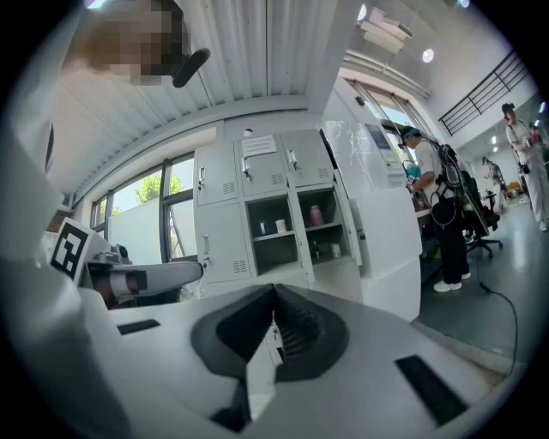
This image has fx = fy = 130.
How far away does the point at (211, 231) sit from the point where this was shot?
=> 0.68 metres.
The point at (236, 255) closer than the point at (236, 308)? (Y/N)
=> N
What is the depth value of the point at (253, 107)?
=> 1.33 metres.
